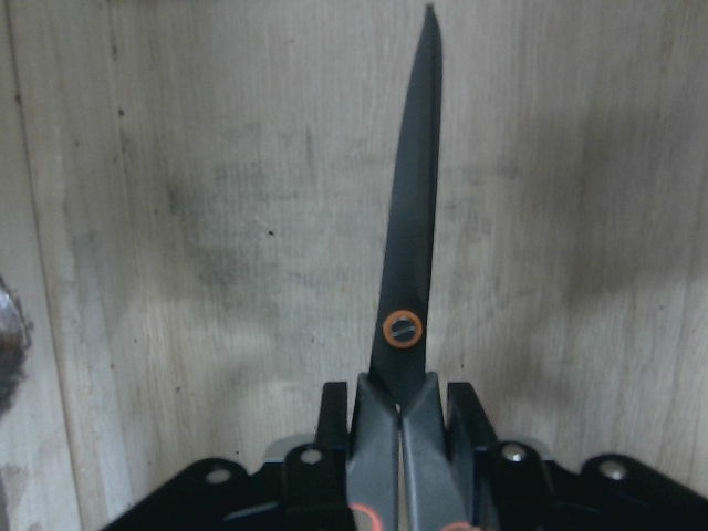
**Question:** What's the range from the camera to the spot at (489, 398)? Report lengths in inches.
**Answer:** 7.4 in

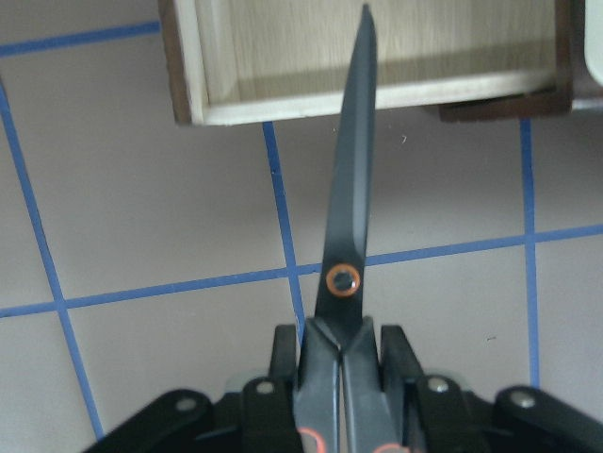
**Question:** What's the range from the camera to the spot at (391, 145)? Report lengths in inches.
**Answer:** 16.3 in

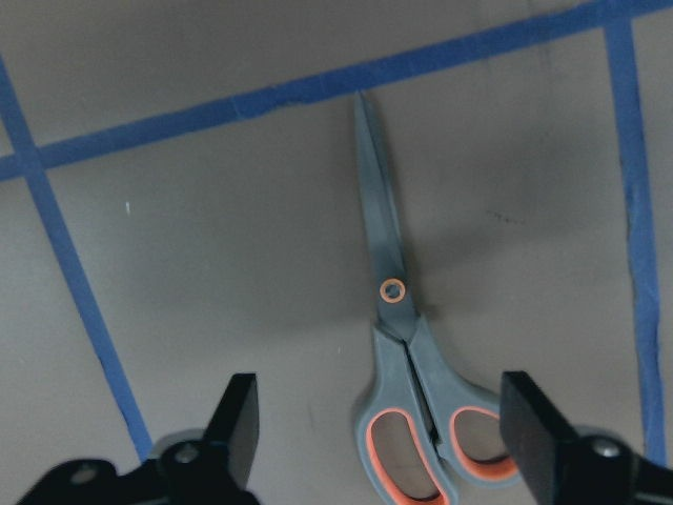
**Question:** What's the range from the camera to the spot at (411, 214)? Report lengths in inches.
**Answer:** 8.1 in

